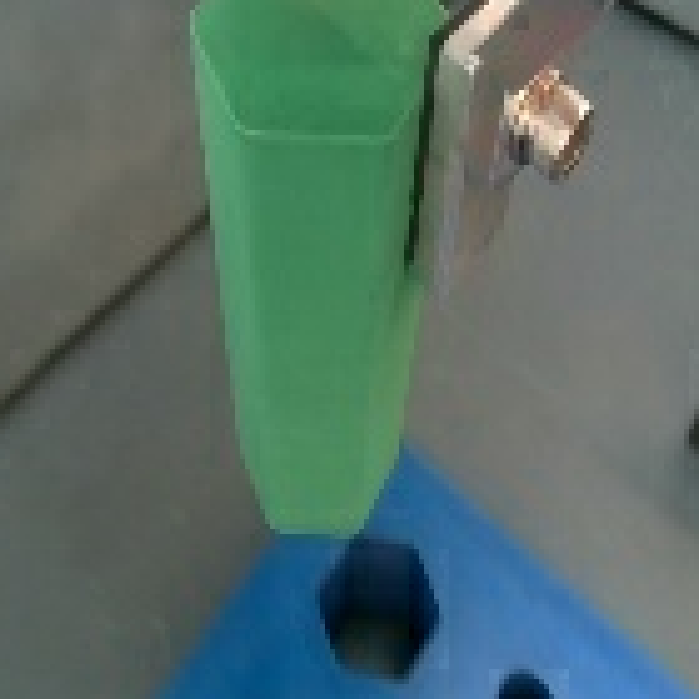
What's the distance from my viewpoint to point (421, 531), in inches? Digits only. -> 11.4
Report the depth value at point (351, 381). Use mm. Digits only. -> 152
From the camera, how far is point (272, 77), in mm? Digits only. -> 119
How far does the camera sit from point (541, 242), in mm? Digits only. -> 433
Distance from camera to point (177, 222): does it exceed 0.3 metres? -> Yes
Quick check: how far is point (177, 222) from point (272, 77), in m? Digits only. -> 0.314
